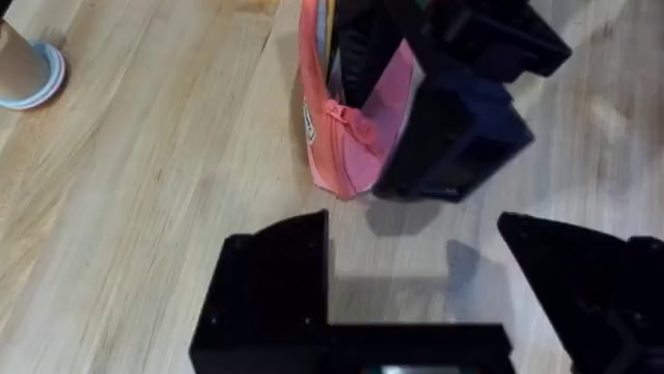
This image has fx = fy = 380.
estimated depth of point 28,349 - 329 mm
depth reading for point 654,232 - 319 mm
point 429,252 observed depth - 328 mm
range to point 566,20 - 385 mm
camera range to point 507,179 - 341 mm
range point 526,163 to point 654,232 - 115 mm
